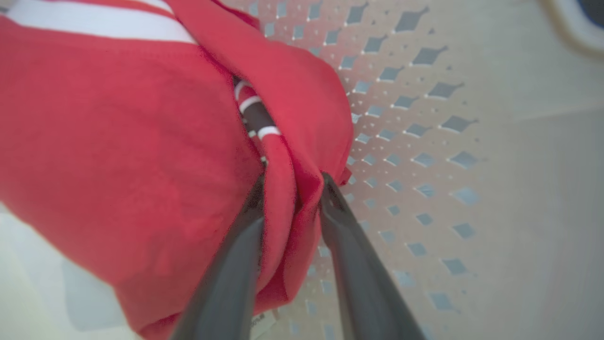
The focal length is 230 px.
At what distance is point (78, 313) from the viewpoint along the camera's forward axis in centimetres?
12.7

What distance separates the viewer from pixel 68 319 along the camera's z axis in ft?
0.41

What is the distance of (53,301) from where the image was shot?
4.82 inches
